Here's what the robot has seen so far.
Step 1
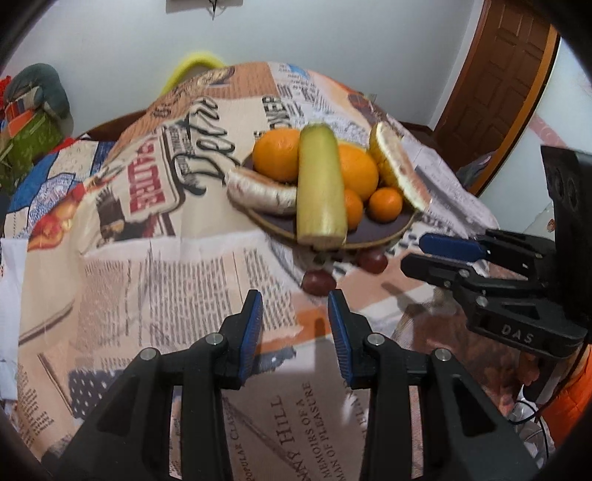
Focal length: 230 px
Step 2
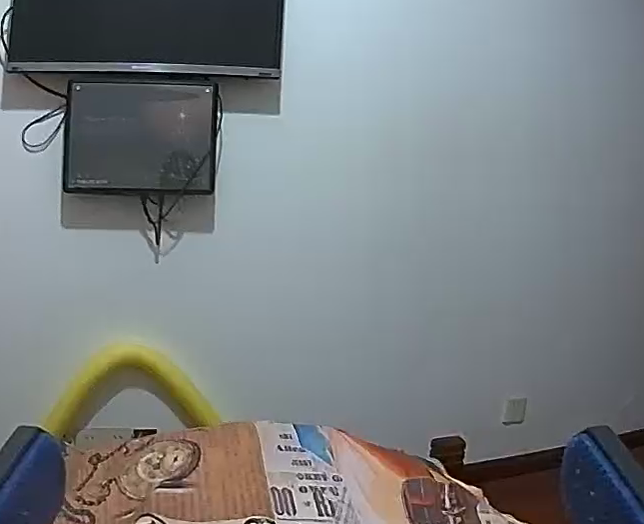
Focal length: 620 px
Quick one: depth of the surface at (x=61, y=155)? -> 1491mm
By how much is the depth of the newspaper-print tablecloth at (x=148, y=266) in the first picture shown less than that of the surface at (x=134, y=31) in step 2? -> 1282mm
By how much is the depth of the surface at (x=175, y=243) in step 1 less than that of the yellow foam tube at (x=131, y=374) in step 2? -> 1427mm
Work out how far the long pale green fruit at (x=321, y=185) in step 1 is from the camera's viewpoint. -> 155mm
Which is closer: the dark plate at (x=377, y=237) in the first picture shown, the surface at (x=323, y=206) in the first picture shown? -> the surface at (x=323, y=206) in the first picture shown
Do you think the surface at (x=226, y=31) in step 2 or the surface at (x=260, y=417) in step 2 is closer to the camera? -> the surface at (x=226, y=31) in step 2
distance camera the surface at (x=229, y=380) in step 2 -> 1698mm
